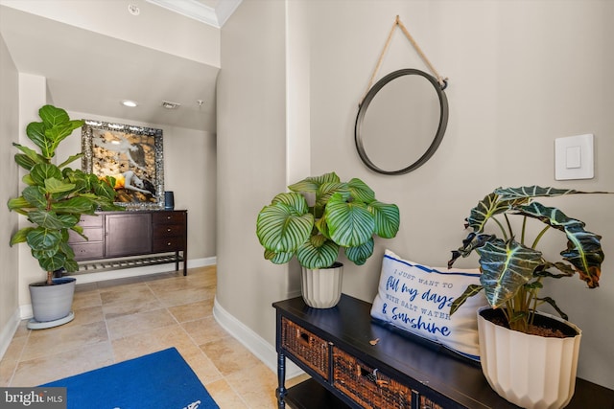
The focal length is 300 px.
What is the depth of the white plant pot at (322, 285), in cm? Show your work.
Opposite edges: (323, 268), (323, 309)
Actual size ≈ 19.9 cm
Size in the image = 309 - 268 = 41 px
Distance from the camera = focal length · actual size / size in the image = 300 · 19.9 / 41 = 145.6 cm
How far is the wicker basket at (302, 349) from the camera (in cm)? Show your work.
Opposite edges: (283, 318), (327, 379)
Actual size ≈ 34.3 cm
Size in the image = √((327 - 283)² + (379 - 318)²) = 75 px
Distance from the camera = focal length · actual size / size in the image = 300 · 34.3 / 75 = 137.2 cm
